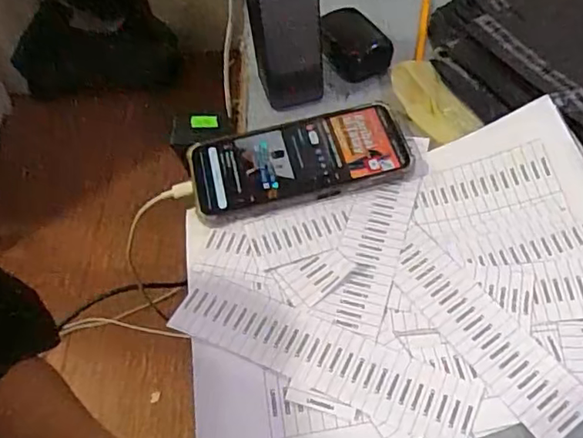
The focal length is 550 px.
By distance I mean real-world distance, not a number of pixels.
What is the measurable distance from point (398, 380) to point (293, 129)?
218mm

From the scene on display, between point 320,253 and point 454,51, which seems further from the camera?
point 454,51

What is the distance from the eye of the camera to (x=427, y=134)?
460 millimetres

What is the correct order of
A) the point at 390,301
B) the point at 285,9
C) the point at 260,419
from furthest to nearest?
the point at 285,9 → the point at 390,301 → the point at 260,419

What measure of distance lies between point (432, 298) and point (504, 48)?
0.787ft

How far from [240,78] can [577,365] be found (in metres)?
0.359

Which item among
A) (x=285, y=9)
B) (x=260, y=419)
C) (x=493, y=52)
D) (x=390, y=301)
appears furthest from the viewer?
(x=493, y=52)

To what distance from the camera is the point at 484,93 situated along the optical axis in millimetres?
474

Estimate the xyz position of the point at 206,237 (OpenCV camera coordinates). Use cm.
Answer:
(-6.4, 1.4, 42.7)

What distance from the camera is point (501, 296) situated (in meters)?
0.369

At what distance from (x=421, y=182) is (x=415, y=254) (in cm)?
6.6

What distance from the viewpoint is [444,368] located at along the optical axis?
13.54 inches

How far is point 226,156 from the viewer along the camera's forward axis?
45.2 centimetres

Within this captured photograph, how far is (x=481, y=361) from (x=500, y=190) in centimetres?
14.0

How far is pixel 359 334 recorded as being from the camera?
36.2 centimetres

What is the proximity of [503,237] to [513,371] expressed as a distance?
9.9 centimetres

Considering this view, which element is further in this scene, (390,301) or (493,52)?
(493,52)

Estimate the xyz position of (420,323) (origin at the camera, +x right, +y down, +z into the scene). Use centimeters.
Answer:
(8.6, 7.0, 36.5)

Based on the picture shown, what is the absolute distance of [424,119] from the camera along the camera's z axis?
47.0 centimetres

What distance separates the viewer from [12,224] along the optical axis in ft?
4.577

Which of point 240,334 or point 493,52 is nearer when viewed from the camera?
point 240,334

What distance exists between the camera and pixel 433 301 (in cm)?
37.3

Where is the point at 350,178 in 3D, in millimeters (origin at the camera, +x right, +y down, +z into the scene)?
(46, -32, 430)
